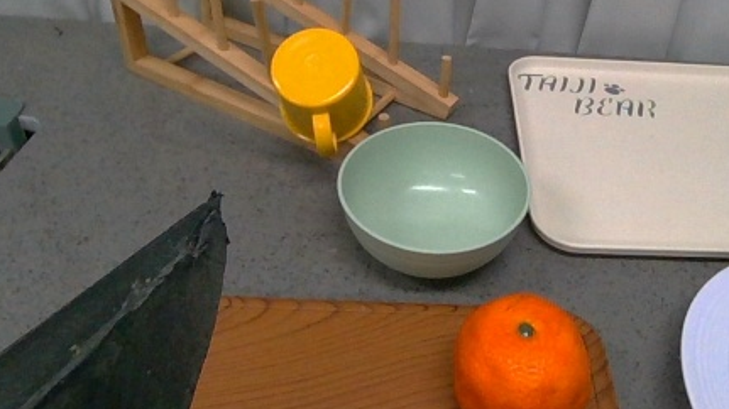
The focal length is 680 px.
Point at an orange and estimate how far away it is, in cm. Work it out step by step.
Position in the image: (523, 370)
Edge pixels: (454, 372), (591, 372)
Apparent span = 591 - 454 = 137 px
True span ~ 7.1 cm
Distance = focal length * true span / apparent span = 680 * 7.1 / 137 = 35.2 cm
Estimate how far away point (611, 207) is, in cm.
54.9
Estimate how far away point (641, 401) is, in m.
0.407
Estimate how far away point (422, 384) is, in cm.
39.7
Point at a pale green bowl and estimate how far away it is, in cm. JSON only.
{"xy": [435, 193], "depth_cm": 53.0}
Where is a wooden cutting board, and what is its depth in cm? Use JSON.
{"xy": [340, 401], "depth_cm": 38.4}
